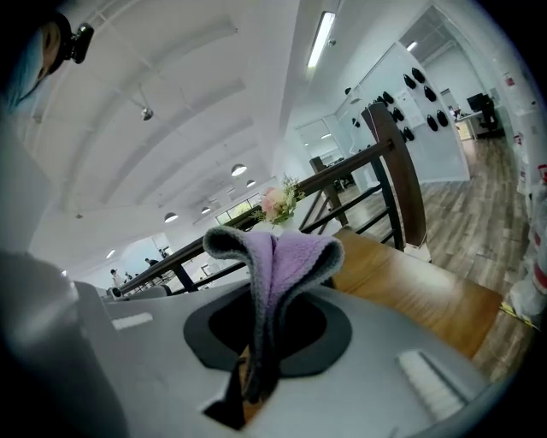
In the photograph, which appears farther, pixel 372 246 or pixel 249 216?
pixel 249 216

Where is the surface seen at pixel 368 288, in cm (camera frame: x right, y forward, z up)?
(24.8, 26.0, -18.1)

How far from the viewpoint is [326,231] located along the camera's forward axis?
2.189m

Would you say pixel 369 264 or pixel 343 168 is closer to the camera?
pixel 369 264

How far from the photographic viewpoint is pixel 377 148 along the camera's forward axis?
666 millimetres

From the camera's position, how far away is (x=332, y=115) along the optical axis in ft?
10.450

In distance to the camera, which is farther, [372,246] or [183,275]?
[183,275]

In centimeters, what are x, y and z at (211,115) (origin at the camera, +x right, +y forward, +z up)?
(-169.5, 292.5, 288.1)

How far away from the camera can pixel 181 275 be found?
74.7 centimetres

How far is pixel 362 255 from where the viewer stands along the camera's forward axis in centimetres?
37.8

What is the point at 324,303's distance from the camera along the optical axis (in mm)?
64

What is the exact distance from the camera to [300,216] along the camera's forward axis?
226.5 cm

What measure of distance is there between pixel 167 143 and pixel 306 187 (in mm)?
4496

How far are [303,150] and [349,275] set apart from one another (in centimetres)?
369.9

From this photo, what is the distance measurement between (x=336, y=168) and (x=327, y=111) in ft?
13.335

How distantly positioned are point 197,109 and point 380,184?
13.565 ft

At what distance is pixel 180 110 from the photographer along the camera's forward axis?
2285mm

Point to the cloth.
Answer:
(279, 257)
